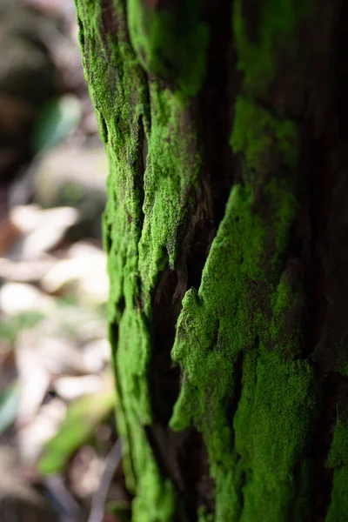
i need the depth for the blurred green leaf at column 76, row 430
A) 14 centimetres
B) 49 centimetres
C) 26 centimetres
B
